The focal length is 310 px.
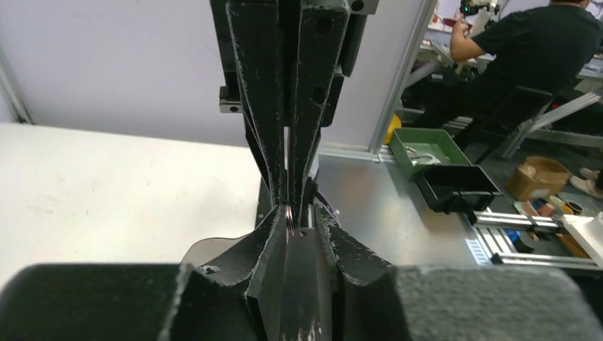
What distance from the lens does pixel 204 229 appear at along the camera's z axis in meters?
0.64

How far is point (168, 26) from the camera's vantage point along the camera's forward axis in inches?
28.13

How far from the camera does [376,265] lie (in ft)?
0.26

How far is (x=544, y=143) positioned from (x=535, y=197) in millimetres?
905

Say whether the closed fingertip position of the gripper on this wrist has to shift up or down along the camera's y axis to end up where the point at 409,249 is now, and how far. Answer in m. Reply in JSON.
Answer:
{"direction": "down", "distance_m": 0.149}

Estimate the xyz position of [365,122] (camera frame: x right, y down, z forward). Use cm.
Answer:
(17.5, -14.7, 88.8)

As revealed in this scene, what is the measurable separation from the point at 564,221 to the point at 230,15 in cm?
98.8

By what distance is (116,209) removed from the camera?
0.64 meters

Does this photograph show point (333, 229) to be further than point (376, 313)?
Yes

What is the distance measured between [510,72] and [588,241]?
106.4 cm

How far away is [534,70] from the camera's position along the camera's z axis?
1452 millimetres

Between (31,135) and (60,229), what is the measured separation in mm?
362

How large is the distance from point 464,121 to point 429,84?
38.0 centimetres

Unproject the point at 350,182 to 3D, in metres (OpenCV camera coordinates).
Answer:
(0.122, 0.023, 0.827)

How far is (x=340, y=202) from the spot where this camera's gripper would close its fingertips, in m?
0.62

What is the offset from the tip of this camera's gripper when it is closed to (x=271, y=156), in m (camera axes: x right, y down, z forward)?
(-0.016, -0.027, 0.012)

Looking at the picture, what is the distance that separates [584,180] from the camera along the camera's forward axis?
2.55 m

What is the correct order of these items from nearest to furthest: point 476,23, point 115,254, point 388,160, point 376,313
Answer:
1. point 376,313
2. point 115,254
3. point 388,160
4. point 476,23

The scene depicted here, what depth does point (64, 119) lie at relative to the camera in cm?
86.2

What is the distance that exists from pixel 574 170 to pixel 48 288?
3.39 m

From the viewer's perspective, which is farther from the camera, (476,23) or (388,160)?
(476,23)

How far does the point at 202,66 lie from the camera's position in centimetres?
77.8

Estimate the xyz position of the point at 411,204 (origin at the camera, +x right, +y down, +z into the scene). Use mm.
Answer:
(274, 79, 795)

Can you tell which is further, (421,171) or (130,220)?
(421,171)

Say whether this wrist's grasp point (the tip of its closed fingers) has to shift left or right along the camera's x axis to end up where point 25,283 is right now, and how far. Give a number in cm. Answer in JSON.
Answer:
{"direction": "left", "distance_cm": 2.9}

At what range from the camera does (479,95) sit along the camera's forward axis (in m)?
1.69

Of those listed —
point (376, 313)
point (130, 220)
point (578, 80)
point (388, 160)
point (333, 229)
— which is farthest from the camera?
point (578, 80)
